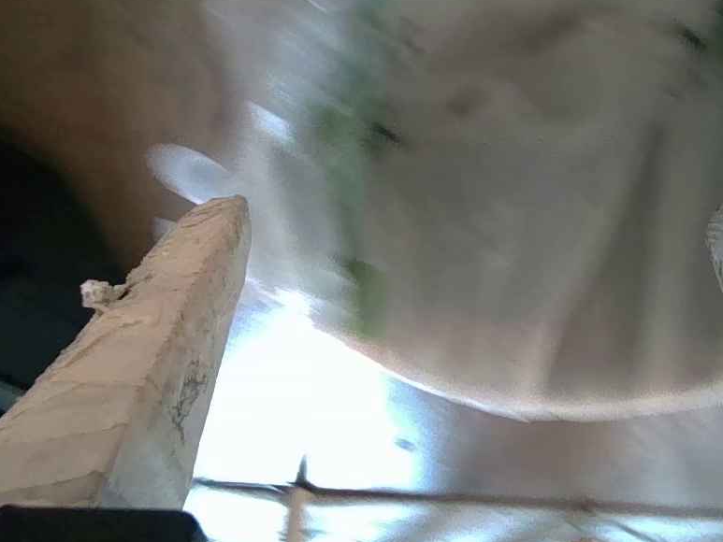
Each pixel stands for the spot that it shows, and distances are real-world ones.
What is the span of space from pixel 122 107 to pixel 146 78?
3.7cm

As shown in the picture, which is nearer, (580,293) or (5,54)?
(580,293)

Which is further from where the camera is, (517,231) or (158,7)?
(158,7)

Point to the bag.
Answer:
(543, 200)

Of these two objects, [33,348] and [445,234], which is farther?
[33,348]

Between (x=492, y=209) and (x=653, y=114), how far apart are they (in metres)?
0.087

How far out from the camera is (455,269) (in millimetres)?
215

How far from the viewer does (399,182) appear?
0.752ft

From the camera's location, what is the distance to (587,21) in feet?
0.796

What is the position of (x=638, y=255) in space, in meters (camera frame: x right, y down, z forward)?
(0.107, -0.006, 0.222)

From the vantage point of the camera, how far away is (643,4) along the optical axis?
236 millimetres

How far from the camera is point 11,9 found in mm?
447

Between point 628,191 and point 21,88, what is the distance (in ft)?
1.538

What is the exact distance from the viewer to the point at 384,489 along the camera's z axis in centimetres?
110.2

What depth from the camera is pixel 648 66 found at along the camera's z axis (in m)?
0.242

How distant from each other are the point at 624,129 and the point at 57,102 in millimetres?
446

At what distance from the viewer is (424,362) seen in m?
0.198

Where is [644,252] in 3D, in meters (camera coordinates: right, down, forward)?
(0.110, -0.007, 0.222)
